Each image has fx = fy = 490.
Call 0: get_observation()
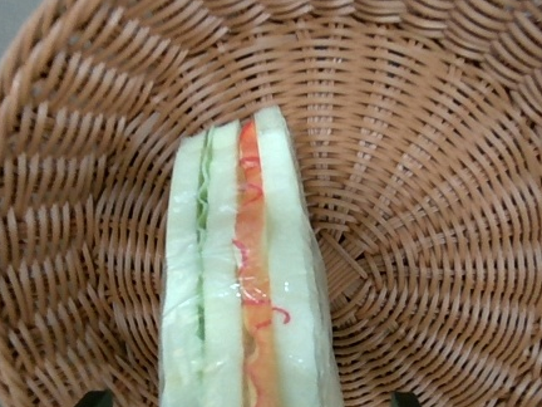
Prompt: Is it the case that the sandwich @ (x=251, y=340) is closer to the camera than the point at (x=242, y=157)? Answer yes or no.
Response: Yes

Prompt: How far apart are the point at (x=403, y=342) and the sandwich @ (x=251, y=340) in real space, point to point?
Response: approx 0.111 metres

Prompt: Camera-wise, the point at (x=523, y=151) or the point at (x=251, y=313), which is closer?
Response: The point at (x=251, y=313) is the nearer one.

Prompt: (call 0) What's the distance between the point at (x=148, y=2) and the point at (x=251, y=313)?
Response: approx 0.118 metres

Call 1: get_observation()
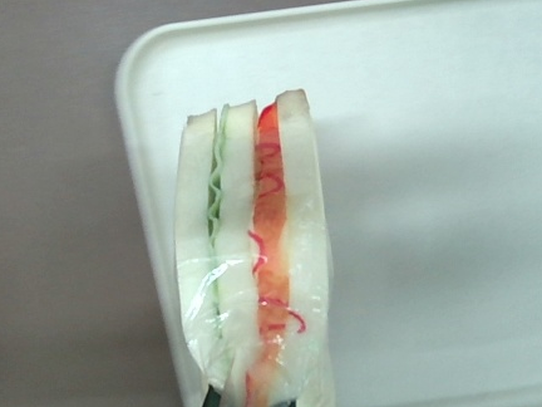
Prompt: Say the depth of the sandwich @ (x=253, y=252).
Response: It's about 0.138 metres away.

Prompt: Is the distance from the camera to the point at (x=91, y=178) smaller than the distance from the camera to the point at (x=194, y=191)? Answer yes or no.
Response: No

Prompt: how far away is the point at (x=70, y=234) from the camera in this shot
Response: About 0.285 metres.

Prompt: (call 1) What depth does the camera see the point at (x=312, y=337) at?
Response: That's 0.129 metres.

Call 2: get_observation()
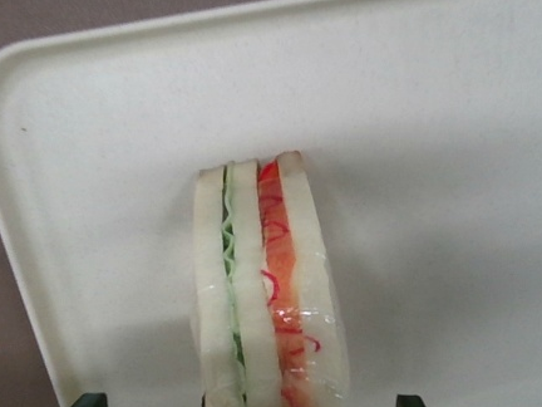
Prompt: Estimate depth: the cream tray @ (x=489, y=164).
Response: 0.218 metres, roughly.

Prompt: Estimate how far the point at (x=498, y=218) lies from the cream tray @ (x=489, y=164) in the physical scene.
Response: roughly 0.027 metres

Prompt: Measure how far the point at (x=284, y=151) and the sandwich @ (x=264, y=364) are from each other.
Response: Approximately 0.098 metres.

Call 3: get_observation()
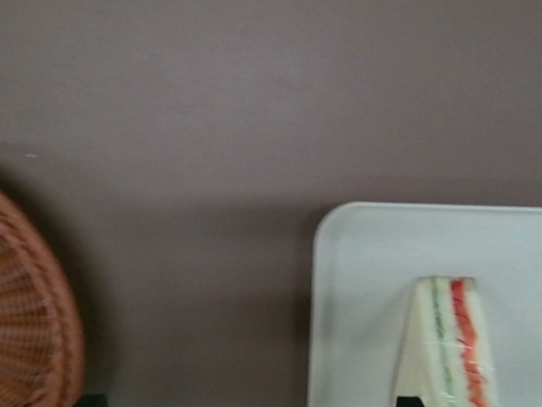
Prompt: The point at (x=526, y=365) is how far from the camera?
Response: Approximately 0.394 metres.

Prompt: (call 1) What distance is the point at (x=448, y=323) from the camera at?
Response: Roughly 0.294 metres.

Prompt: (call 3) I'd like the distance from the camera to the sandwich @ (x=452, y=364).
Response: Depth: 0.326 metres.

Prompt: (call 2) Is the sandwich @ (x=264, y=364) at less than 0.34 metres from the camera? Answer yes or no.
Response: Yes

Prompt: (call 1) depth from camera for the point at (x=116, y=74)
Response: It's about 0.266 metres away.

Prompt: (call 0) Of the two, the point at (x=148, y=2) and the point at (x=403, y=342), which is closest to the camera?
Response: It's the point at (x=148, y=2).

